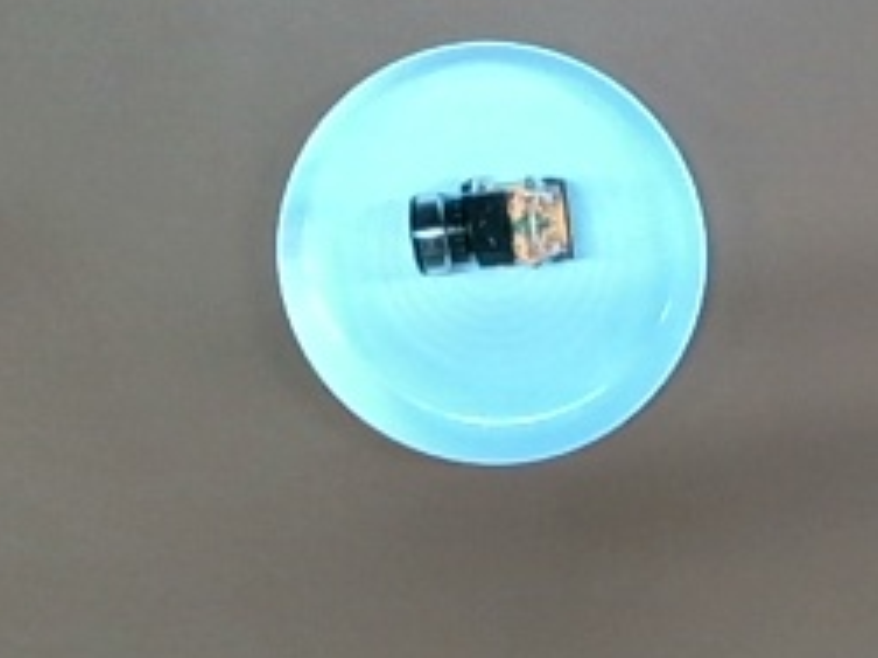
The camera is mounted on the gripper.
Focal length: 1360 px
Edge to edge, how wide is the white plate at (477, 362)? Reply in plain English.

That'd be about 18.5cm.

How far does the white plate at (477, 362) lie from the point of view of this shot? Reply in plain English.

It's about 61.0cm away.

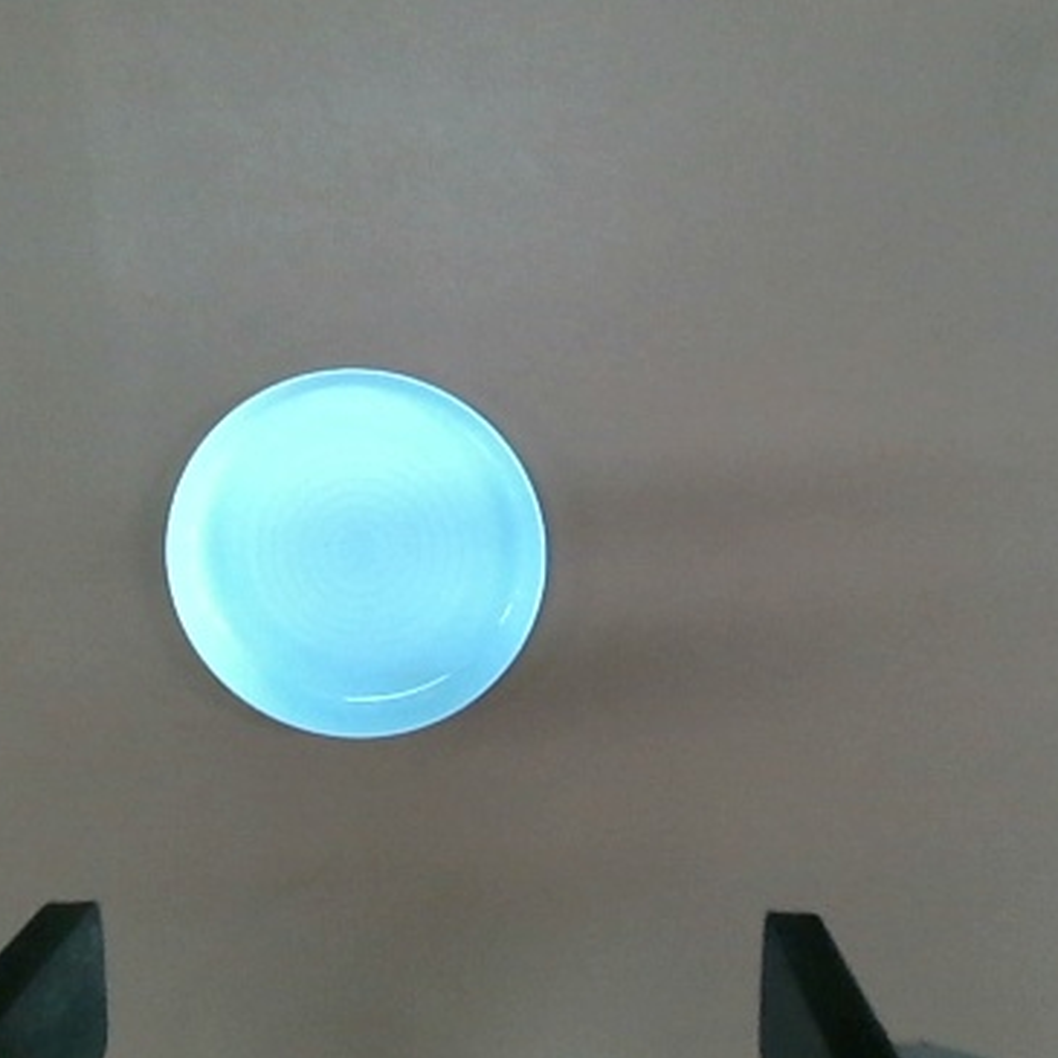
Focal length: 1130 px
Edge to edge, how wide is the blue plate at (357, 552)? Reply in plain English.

That'd be about 18.5cm.

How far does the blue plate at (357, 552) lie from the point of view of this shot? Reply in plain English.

It's about 56.3cm away.

